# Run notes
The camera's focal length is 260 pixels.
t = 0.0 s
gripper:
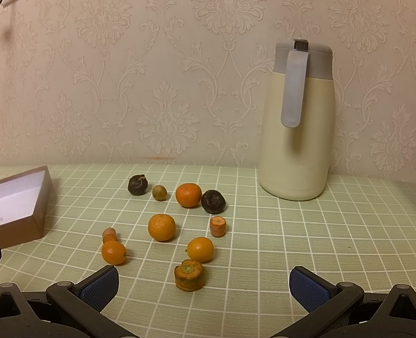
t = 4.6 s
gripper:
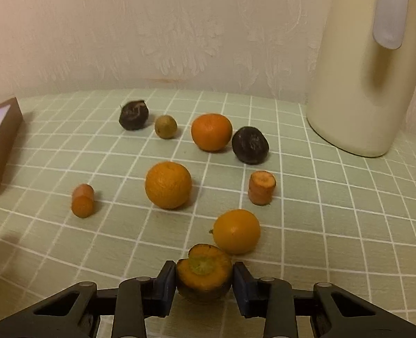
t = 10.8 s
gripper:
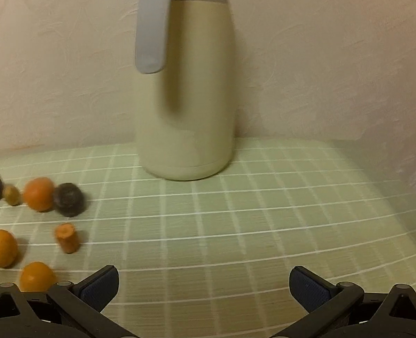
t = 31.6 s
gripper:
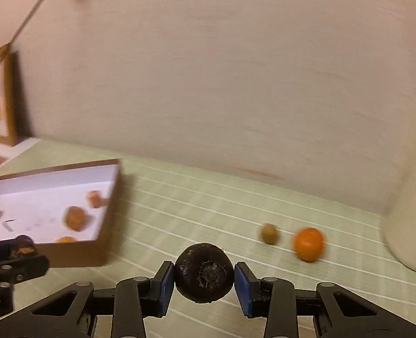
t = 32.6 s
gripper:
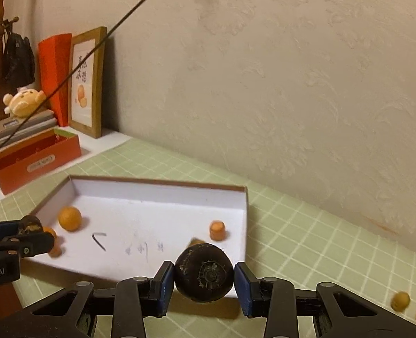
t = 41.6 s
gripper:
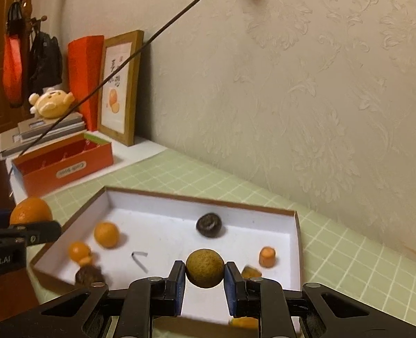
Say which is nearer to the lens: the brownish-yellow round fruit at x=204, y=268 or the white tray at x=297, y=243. The brownish-yellow round fruit.
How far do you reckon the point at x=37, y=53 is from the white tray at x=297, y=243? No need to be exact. 57 in.
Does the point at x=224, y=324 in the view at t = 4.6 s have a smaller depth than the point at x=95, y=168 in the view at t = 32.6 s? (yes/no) Yes.
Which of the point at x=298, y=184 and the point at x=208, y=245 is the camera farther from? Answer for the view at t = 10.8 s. The point at x=298, y=184.
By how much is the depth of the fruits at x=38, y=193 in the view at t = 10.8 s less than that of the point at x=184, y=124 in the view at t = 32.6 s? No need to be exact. 14 in.
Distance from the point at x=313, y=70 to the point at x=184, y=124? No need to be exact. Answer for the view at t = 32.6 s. 13 in.
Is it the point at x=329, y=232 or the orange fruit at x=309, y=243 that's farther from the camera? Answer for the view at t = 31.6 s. The point at x=329, y=232.
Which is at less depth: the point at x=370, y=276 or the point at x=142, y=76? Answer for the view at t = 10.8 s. The point at x=370, y=276.
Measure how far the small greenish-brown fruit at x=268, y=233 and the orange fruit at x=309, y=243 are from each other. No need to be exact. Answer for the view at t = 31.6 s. 2 in.
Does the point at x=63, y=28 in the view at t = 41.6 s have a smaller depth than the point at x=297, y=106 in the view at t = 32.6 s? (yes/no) No.
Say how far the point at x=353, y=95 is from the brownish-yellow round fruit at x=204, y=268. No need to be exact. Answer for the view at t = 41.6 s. 15 in.
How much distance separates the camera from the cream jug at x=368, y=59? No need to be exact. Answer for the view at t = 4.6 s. 8 in.
